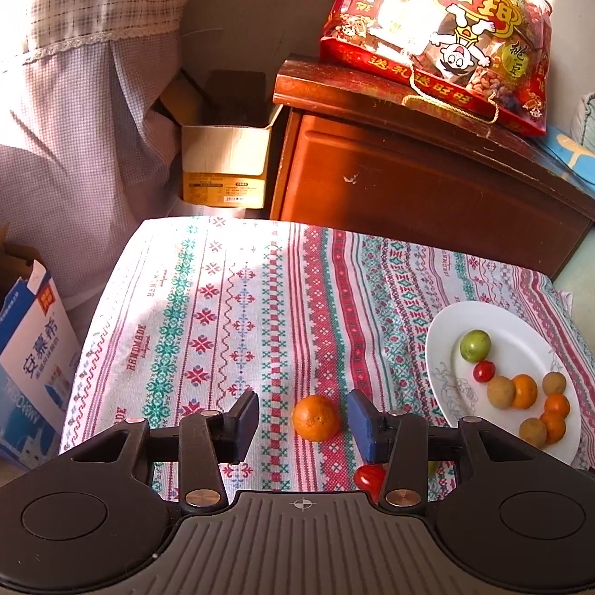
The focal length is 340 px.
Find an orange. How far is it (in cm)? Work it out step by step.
Pixel: (316, 418)
Opposite edges: (292, 424), (339, 413)
Apparent span = √((339 − 292)² + (424 − 413)²) = 48 px
True span ≈ 3.2 cm
Distance from the camera = focal length × true span / apparent span = 340 × 3.2 / 48 = 22.7 cm
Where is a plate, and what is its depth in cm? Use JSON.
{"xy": [446, 348], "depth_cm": 29.5}
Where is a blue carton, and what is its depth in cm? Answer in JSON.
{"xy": [20, 362], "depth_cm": 32.3}
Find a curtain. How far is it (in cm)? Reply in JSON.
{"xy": [52, 137], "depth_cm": 29.2}
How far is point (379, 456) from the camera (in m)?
0.099
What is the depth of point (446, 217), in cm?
37.5
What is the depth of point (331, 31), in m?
0.367
